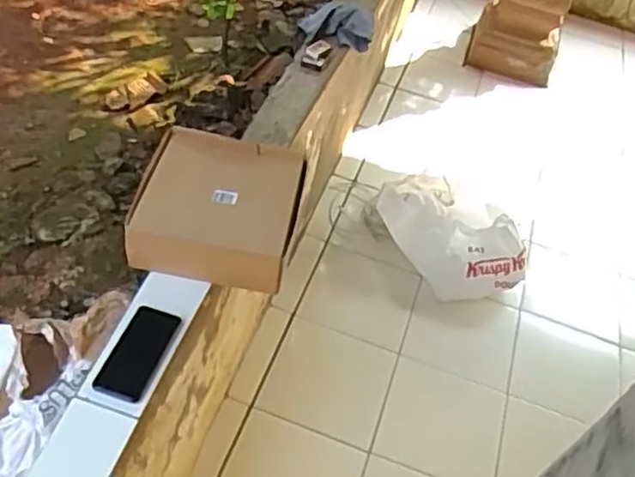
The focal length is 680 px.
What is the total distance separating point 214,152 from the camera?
122.8 cm

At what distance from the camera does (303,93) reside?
158.9 centimetres

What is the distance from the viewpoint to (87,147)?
2.453 m

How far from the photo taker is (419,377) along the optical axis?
1.848 meters

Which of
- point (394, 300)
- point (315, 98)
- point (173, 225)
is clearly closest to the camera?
point (173, 225)

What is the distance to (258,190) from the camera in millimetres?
1178

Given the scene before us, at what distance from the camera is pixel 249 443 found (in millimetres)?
1596

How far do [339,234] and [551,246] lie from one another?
0.722 meters

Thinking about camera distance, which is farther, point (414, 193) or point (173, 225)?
point (414, 193)

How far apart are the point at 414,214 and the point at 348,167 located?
0.386 m

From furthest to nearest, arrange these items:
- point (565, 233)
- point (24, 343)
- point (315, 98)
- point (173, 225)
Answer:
point (565, 233) > point (315, 98) > point (24, 343) > point (173, 225)

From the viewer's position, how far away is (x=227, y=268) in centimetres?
110.7

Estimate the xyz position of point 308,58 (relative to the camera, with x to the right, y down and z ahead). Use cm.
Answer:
(-2.2, -43.9, 165.2)

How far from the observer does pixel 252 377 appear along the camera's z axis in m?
1.701

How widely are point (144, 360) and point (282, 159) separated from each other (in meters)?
0.434

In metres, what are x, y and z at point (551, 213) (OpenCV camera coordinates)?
(0.795, -0.086, 2.298)

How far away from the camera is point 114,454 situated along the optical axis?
36.56 inches

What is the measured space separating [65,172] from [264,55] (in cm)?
100.9

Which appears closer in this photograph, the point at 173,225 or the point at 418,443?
the point at 173,225

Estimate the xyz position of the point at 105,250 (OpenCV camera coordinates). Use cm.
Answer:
(-61.9, 3.4, 197.8)

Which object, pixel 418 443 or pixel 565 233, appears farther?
pixel 565 233

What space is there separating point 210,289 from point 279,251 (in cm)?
14.5

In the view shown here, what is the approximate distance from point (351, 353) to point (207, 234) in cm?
82.1
